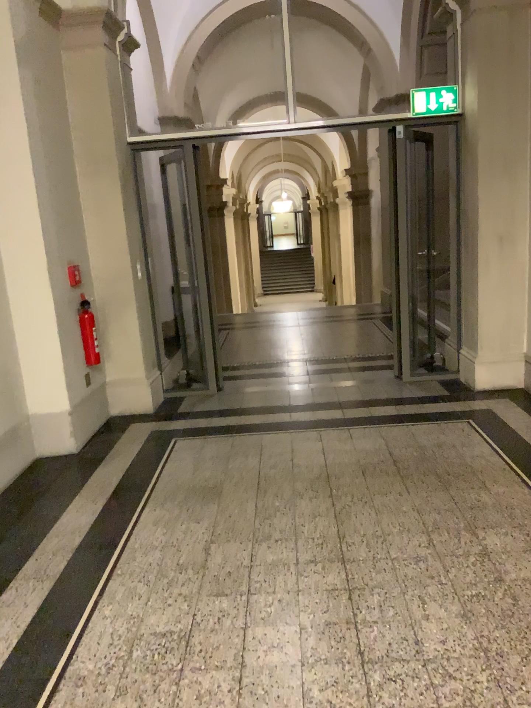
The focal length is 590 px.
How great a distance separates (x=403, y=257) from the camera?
491 cm

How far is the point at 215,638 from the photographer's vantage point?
210 centimetres

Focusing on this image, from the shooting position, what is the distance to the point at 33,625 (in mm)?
2252

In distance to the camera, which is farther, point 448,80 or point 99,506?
point 448,80

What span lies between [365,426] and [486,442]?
82 centimetres

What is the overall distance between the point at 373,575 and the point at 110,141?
3582mm

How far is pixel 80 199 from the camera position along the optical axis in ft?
14.5

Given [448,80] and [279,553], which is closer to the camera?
[279,553]

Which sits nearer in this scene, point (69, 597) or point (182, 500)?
point (69, 597)

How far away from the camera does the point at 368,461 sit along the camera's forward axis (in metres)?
3.52

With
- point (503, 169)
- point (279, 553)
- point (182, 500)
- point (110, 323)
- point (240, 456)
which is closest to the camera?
point (279, 553)

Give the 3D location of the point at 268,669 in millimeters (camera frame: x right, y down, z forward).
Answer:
(13, 1063, 1944)

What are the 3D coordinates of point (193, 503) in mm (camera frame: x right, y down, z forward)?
(-377, 837, 3150)

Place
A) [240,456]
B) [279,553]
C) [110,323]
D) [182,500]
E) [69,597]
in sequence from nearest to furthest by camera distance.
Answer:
1. [69,597]
2. [279,553]
3. [182,500]
4. [240,456]
5. [110,323]

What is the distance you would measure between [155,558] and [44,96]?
3.11 m

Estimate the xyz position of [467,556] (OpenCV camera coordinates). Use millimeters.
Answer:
(848, 876, 2469)

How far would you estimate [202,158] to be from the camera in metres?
4.98

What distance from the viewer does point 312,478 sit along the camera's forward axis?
132 inches

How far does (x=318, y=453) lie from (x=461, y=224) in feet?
7.42

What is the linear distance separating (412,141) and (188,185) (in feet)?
6.06

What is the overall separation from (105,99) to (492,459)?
366 centimetres

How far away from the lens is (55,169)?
4.07 metres

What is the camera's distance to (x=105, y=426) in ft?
15.1
